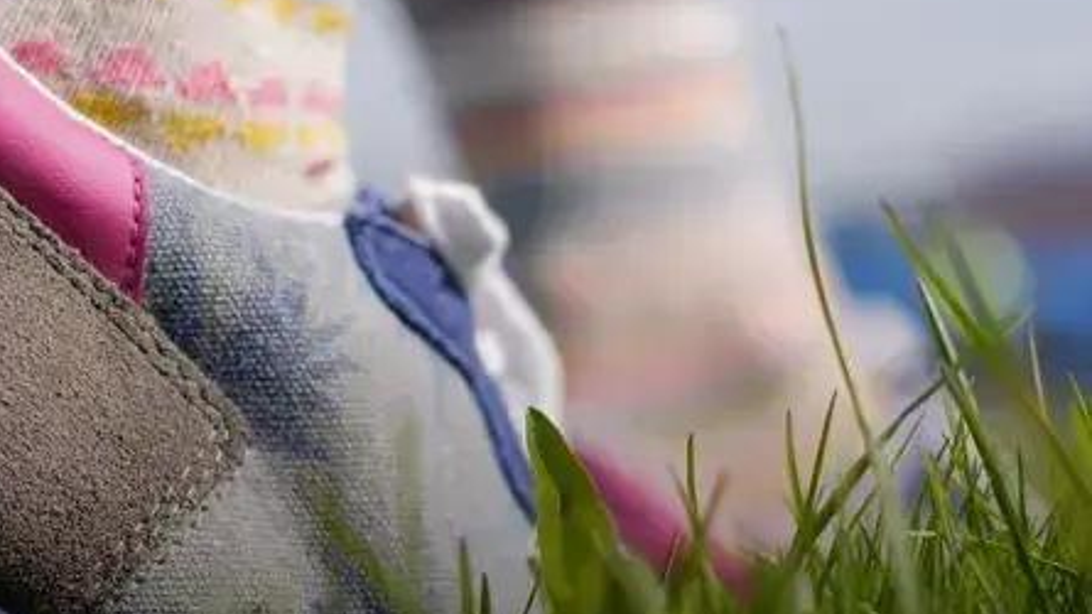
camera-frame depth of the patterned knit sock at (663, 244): 61.2 centimeters
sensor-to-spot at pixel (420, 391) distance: 45.0 centimeters
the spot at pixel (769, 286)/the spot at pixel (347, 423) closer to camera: The spot at pixel (347, 423)
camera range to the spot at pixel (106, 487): 40.7 centimeters
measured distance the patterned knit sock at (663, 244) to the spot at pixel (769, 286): 2.0 centimeters
